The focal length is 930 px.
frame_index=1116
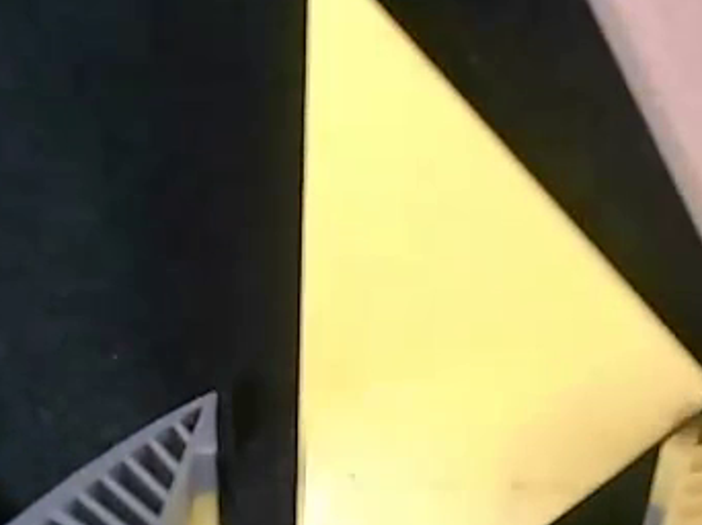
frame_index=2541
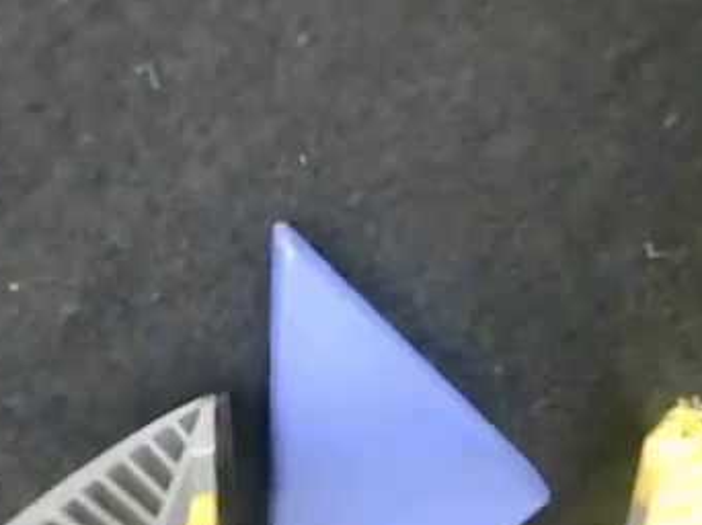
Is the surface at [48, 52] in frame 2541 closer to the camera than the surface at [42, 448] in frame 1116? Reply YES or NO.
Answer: YES
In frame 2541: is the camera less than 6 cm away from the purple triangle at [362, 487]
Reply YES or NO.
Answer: NO
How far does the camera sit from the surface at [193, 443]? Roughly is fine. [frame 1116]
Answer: 11 cm
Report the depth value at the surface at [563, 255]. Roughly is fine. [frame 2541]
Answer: 12 cm
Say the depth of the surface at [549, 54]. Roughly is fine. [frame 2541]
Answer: 11 cm
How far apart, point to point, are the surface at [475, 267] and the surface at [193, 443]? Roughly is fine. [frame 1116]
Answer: 4 cm
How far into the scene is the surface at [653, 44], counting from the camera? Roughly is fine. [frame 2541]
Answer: 11 cm
